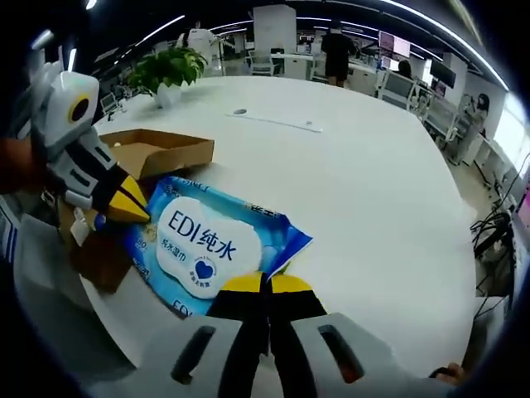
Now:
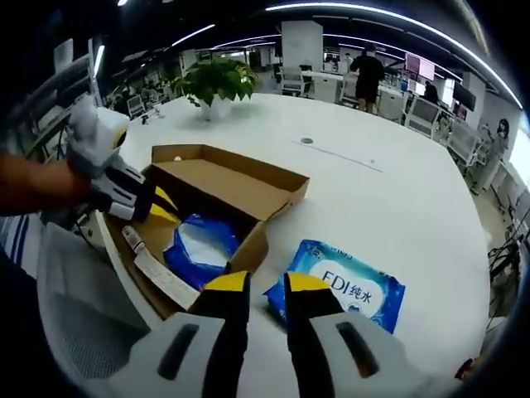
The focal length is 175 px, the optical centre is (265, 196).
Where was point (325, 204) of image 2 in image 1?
[235, 166]
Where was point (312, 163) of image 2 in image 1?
[237, 131]
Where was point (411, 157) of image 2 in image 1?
[364, 119]
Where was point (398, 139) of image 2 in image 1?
[355, 106]
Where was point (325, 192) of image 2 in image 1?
[239, 156]
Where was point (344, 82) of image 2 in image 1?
[314, 62]
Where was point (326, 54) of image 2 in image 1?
[301, 37]
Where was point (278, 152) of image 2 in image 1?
[208, 125]
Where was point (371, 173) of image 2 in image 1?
[304, 134]
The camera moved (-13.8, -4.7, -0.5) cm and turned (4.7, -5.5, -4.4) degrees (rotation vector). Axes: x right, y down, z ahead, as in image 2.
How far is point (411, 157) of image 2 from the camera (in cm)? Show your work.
Match in image 1: (364, 119)
Lens distortion: too large to triangulate
Depth ≈ 45.8 cm
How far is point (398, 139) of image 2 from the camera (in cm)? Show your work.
Match in image 1: (355, 106)
Lens distortion: too large to triangulate
Depth ≈ 55.5 cm
